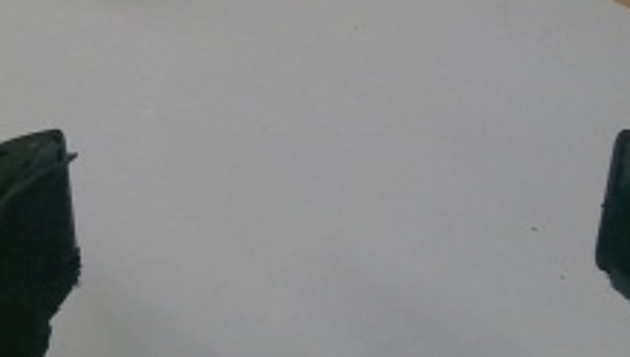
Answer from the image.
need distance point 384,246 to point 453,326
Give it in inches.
It comes to 1.2 inches.

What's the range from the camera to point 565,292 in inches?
7.7 inches from the camera.

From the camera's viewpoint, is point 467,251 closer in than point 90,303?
No

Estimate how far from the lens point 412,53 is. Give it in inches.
I'd estimate 10.7 inches.

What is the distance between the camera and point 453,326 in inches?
Roughly 7.0 inches.

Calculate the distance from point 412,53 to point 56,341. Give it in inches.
Roughly 7.4 inches in a straight line.

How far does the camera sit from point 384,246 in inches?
7.5 inches or so.

